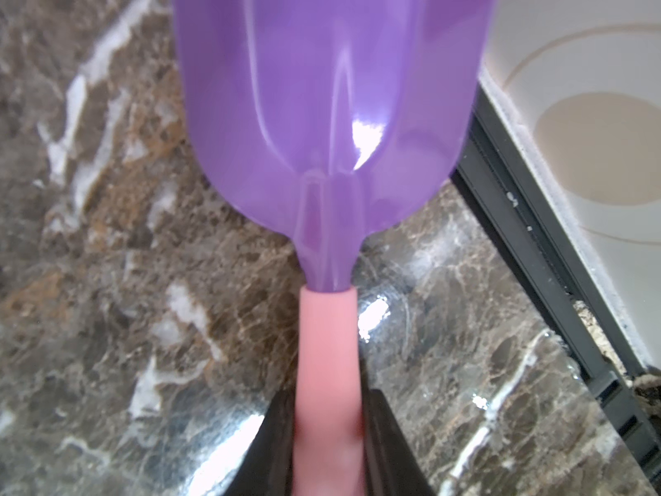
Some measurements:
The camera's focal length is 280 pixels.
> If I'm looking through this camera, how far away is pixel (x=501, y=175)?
0.152 metres.
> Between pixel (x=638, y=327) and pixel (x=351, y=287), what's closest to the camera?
Pixel (x=351, y=287).
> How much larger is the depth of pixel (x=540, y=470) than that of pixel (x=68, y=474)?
0.036 metres.
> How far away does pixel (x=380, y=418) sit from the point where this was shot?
0.078 metres.
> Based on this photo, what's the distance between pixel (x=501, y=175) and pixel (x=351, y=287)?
0.120 metres.
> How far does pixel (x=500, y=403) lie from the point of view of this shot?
0.114 metres.
